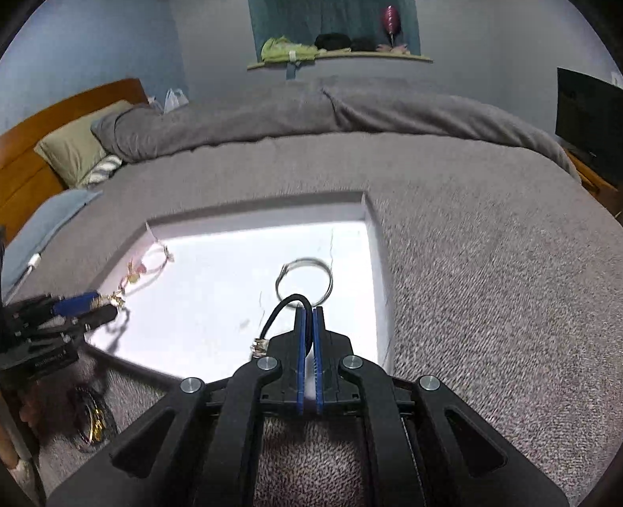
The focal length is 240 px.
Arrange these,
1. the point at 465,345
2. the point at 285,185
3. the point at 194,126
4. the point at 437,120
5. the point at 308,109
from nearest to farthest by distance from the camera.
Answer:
the point at 465,345
the point at 285,185
the point at 437,120
the point at 308,109
the point at 194,126

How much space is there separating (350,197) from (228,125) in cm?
59.6

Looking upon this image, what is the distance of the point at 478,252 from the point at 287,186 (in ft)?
0.874

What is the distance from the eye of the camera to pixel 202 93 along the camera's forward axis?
5.986 ft

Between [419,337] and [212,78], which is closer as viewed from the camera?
[419,337]

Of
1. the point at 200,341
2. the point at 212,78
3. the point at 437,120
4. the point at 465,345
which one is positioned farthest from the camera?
the point at 212,78

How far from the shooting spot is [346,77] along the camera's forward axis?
928 mm

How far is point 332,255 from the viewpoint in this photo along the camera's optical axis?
21.6 cm

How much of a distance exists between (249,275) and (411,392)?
0.172 meters

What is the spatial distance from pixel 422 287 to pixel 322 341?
0.113 metres

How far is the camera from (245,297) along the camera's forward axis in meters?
0.194

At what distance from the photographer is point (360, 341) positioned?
5.85 inches

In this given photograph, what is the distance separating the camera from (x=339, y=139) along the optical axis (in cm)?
51.8

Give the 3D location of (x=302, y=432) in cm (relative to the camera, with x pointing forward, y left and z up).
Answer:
(10.7, 0.4, -9.7)

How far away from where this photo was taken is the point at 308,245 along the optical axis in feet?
0.761

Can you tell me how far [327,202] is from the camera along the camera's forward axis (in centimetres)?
24.3

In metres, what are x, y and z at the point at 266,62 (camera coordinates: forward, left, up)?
(1.624, 0.384, 1.662)

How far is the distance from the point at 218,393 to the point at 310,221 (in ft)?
0.675

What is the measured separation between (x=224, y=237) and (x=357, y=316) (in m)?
0.181

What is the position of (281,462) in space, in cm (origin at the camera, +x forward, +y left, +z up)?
(9.3, 1.5, -11.0)

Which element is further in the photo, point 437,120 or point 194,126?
point 194,126

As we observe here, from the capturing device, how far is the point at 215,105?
2.791 feet

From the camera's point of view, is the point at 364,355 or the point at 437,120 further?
the point at 437,120
